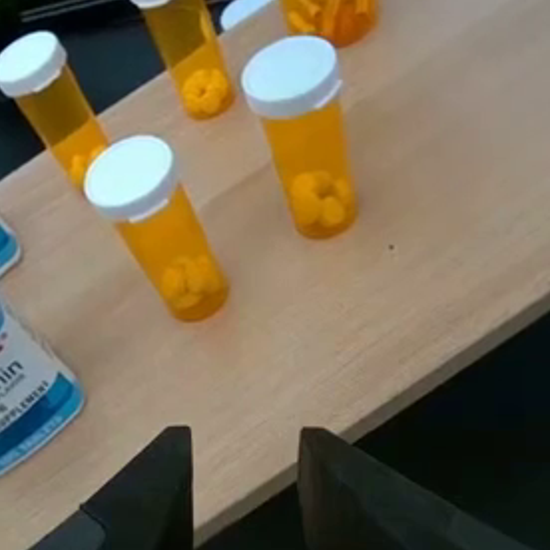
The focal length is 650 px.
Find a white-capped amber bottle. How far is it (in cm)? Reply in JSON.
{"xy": [291, 84], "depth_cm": 17.2}
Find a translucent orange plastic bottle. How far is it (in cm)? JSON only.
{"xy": [138, 196], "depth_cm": 17.1}
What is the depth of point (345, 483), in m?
0.082
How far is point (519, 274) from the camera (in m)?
0.189
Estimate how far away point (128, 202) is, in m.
0.171
